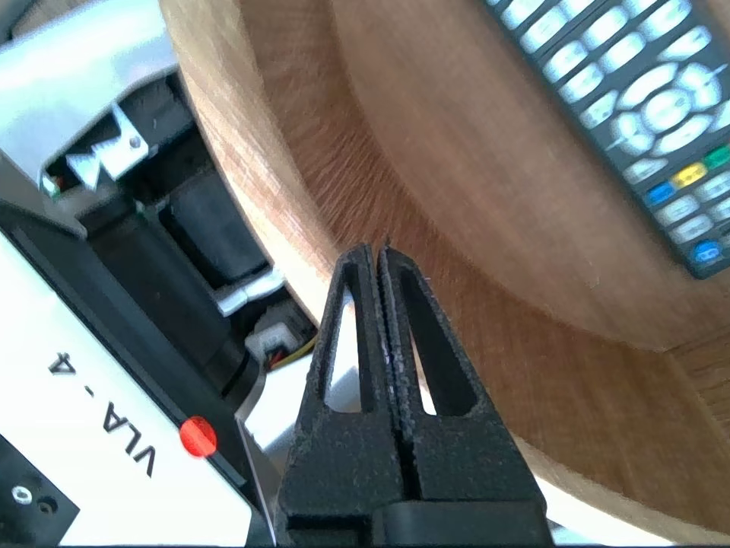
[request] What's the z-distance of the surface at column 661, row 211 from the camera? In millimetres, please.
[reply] 199
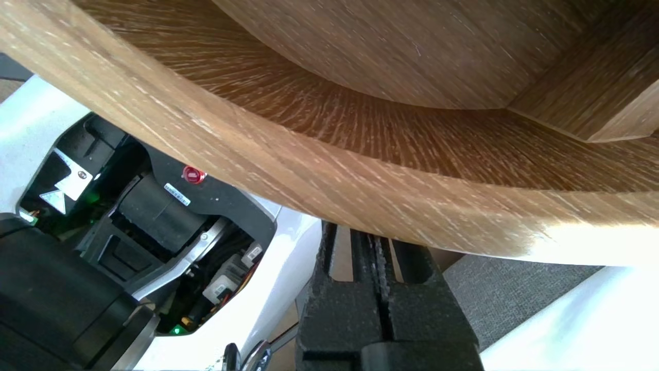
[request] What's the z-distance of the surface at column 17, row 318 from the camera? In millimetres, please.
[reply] 248
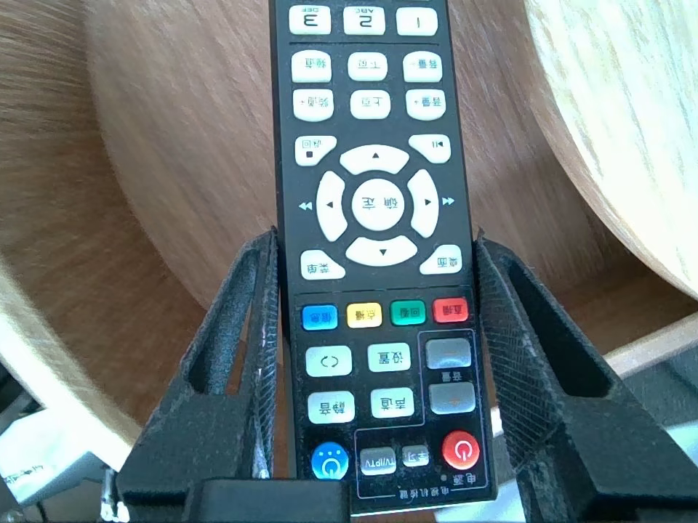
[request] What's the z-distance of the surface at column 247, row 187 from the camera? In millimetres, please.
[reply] 241
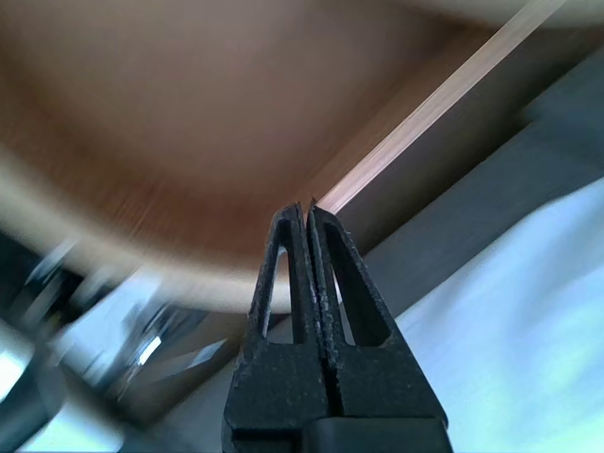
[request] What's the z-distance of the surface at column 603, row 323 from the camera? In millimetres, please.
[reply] 402
